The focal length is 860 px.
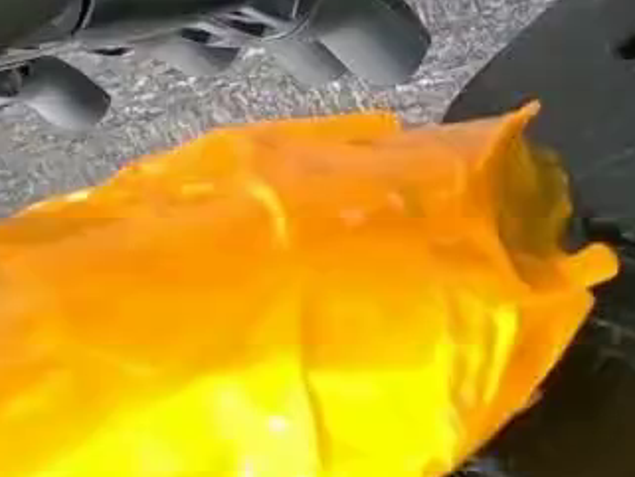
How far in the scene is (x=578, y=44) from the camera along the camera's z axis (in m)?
0.12

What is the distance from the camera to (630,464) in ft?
0.23

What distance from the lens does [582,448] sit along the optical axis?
0.07m

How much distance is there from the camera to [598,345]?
79mm

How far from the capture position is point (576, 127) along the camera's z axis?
98 millimetres

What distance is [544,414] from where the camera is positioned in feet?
0.25
